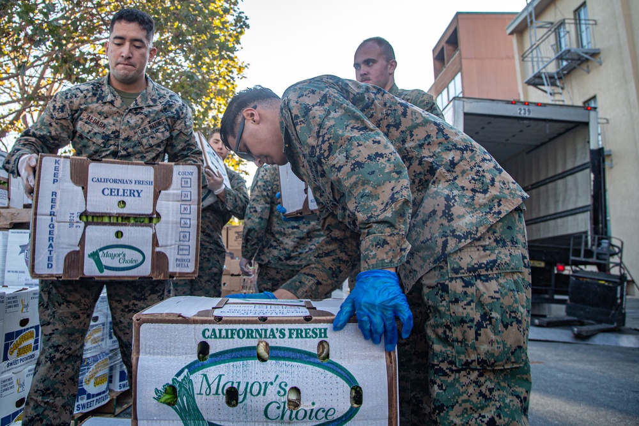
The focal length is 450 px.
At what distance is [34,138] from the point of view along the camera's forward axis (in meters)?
2.16

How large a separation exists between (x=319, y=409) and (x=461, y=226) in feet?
2.26

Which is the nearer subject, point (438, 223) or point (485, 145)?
point (438, 223)

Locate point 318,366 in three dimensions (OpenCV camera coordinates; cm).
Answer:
(0, 42, 124)

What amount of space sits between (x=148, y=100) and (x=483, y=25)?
73.6ft

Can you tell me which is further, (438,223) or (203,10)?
(203,10)

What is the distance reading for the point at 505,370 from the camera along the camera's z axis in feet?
4.49

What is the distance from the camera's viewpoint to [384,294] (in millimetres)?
1225

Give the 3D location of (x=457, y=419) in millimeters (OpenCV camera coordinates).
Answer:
(409, 615, 1327)

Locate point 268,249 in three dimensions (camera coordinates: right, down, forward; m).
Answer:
(-0.39, 0.28, 3.43)

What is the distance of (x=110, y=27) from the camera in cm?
243

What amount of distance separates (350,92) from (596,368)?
13.5 feet

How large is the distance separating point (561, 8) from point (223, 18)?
11116mm

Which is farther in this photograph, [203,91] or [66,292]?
[203,91]

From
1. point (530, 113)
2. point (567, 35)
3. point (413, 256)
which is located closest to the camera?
point (413, 256)

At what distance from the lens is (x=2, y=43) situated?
6078 mm

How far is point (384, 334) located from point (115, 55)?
6.54 feet

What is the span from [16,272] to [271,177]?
1.83 meters

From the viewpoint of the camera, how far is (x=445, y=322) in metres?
1.37

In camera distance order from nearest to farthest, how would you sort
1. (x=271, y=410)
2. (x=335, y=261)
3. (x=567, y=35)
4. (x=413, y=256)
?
(x=271, y=410)
(x=413, y=256)
(x=335, y=261)
(x=567, y=35)

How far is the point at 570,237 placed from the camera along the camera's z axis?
799cm

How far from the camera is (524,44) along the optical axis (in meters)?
15.9

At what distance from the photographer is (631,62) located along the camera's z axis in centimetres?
1101
